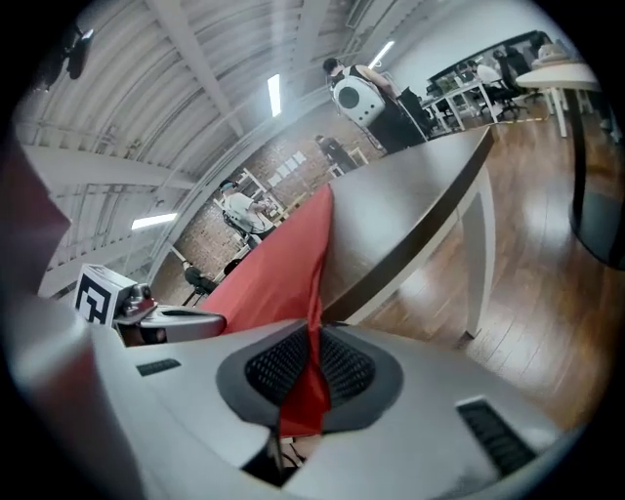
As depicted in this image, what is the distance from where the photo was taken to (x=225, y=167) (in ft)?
10.360

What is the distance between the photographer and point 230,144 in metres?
3.099

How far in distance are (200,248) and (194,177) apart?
195.7cm

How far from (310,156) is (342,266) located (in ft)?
13.766

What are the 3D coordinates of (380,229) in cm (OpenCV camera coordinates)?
(7.3, -1.7, 15.2)

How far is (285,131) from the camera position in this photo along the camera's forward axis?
10.807 feet

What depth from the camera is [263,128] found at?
2.935 meters

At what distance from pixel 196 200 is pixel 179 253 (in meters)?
1.653

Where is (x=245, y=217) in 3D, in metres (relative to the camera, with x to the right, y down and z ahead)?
(-0.821, -0.346, 1.687)

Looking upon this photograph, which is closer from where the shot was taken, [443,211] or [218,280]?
[443,211]

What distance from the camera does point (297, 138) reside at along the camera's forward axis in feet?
11.151

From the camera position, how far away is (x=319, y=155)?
3.632 metres

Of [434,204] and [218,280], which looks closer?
[434,204]

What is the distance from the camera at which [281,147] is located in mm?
3399

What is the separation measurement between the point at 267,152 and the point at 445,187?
4.220 meters

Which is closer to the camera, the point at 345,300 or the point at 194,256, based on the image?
the point at 345,300

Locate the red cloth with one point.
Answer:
(311, 386)

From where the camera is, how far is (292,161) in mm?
3547
